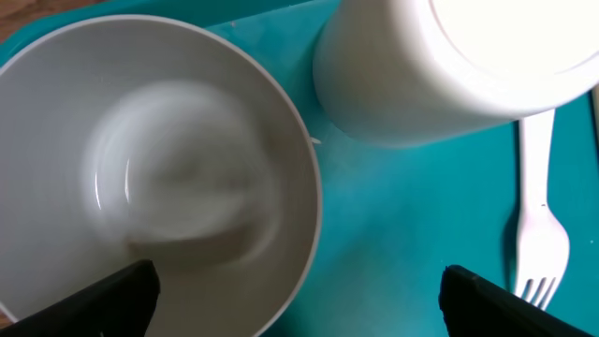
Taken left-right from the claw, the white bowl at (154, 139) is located 2.7 in to the left.
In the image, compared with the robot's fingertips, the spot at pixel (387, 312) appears lower.
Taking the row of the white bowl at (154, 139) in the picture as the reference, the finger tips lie below it.
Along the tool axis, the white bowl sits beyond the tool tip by 2.5 in.
